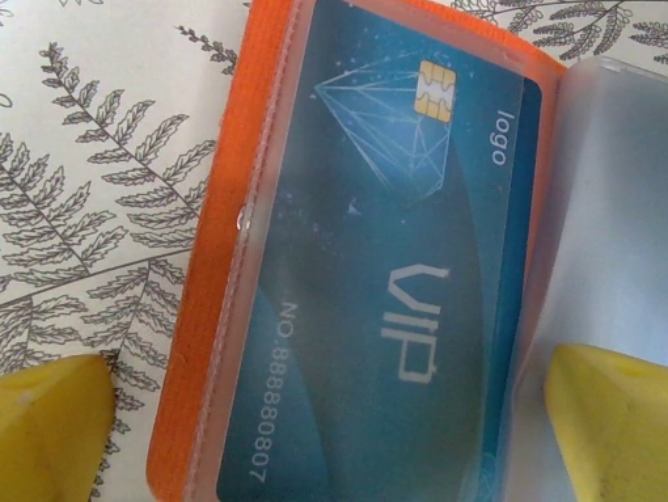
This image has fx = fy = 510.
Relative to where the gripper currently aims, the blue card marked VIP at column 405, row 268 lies 1.4 centimeters right and 2.0 centimeters up.
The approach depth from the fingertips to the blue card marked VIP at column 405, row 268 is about 0.5 centimeters.
